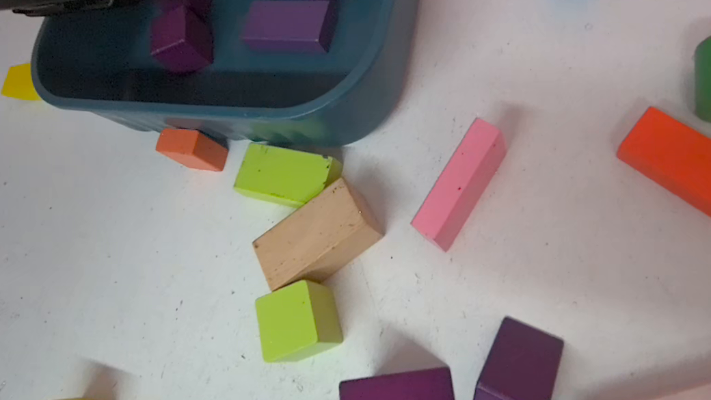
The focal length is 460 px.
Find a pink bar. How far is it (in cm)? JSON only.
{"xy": [457, 189], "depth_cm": 22.3}
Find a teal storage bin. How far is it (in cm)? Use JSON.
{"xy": [335, 104], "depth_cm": 21.9}
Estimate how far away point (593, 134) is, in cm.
24.2
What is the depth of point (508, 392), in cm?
19.0
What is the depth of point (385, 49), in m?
0.234
